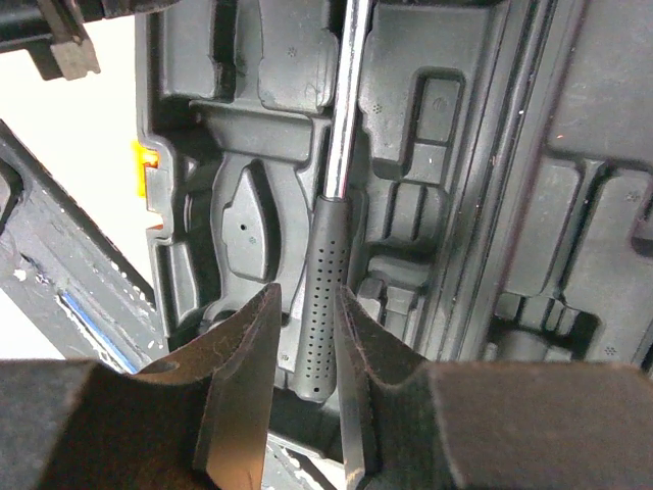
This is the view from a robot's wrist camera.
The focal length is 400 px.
<question>What's the distance from my viewpoint to the spot at (409,322)?
[1] 172 mm
[2] 255 mm
[3] 77 mm
[4] 115 mm</question>
<answer>1</answer>
<question>Tell me the distance from the viewpoint to the spot at (231,48).
[1] 168 mm
[2] 305 mm</question>
<answer>1</answer>
<question>Under 55 mm from the camera, the spot at (372,359)?
[1] No
[2] Yes</question>
<answer>1</answer>
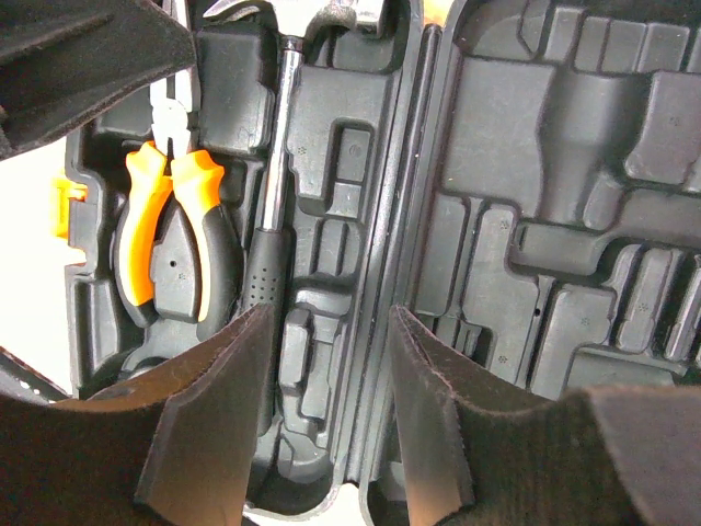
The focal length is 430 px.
<question>What's the distance from my viewpoint to the spot at (358,111)?
[1] 100 mm
[2] 501 mm
[3] 172 mm
[4] 293 mm</question>
<answer>3</answer>
<question>Tell me the distance from the viewpoint to the spot at (261,148).
[1] 102 mm
[2] 185 mm
[3] 336 mm</question>
<answer>2</answer>
<question>Under 98 mm from the camera, the spot at (410,133)?
[1] Yes
[2] No</question>
<answer>2</answer>
